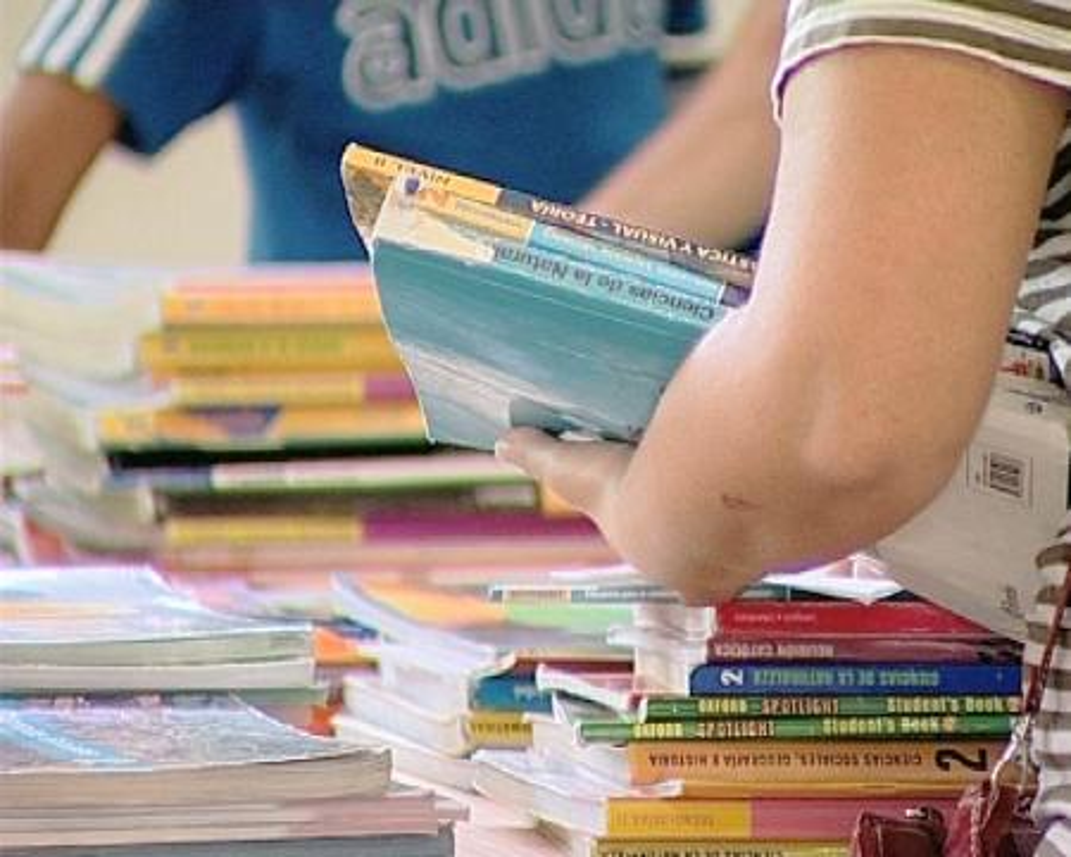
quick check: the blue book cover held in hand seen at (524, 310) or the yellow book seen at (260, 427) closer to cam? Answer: The blue book cover held in hand.
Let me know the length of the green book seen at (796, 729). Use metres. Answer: 0.262 metres.
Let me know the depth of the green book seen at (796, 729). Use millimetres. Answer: 2414 millimetres.
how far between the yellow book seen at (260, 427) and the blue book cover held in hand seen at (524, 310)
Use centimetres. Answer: 118.3 centimetres.
